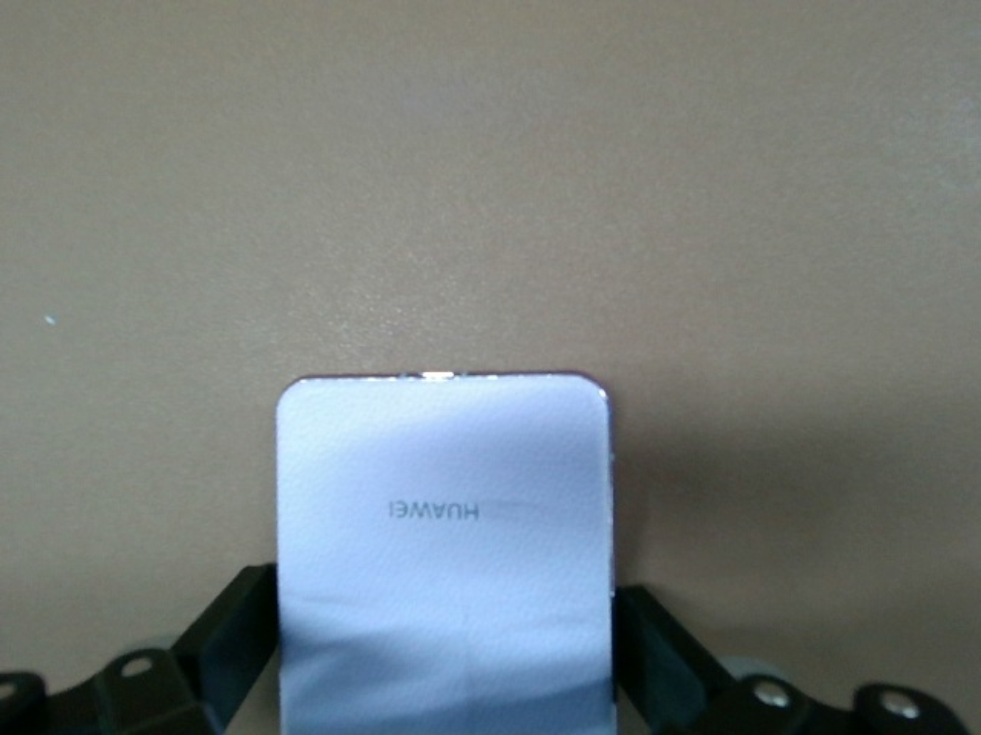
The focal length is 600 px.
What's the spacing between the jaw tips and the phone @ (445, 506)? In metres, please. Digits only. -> 0.044
